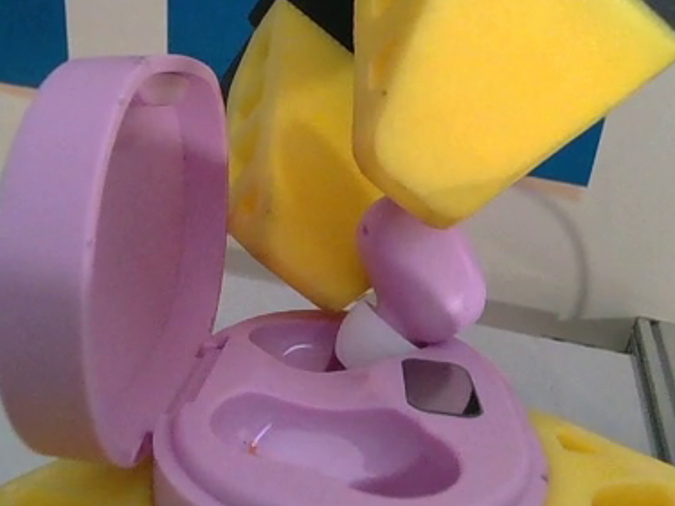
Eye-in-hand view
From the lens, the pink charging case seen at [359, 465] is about 73 millimetres away.
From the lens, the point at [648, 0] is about 82 millimetres away.
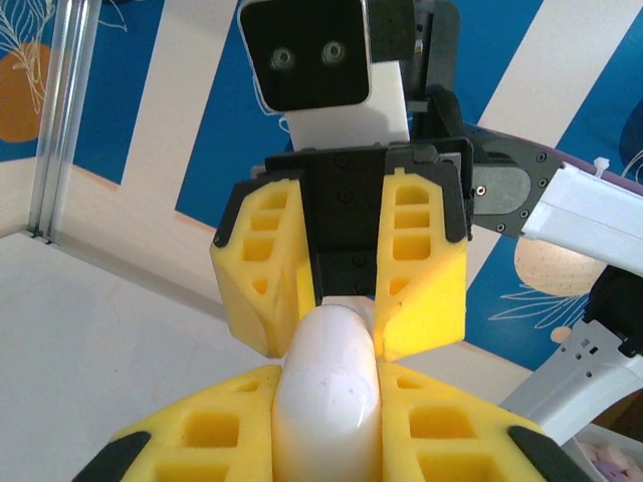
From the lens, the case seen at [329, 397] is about 66 millimetres away.
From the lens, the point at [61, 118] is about 678 millimetres away.
